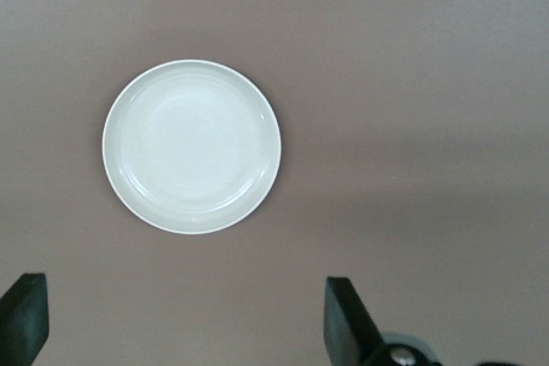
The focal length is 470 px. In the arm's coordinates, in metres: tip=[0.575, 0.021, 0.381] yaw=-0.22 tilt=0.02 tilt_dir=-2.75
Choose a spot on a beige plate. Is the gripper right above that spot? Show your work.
Beige plate: at (192, 147)
Going straight down, the gripper lands at: (212, 126)
Offset right in the image ≈ -0.023 m
Offset up in the image ≈ -0.024 m
Image right, in the arm's axes = (cos(yaw), sin(yaw)) = (cos(-0.22), sin(-0.22)) = (0.976, -0.218)
Image up, in the arm's axes = (-sin(yaw), cos(yaw)) = (0.218, 0.976)
Move = offset right · image right + offset up · image up = -0.023 · (0.976, -0.218) + (-0.024) · (0.218, 0.976) = (-0.028, -0.018) m
New position = tip + move = (0.575, 0.021) + (-0.028, -0.018) = (0.547, 0.003) m
Distance to move = √((-0.028)² + (-0.018)²) = 0.033 m
Lined up (within 0.02 m)? 0.033 ≥ 0.02, so no
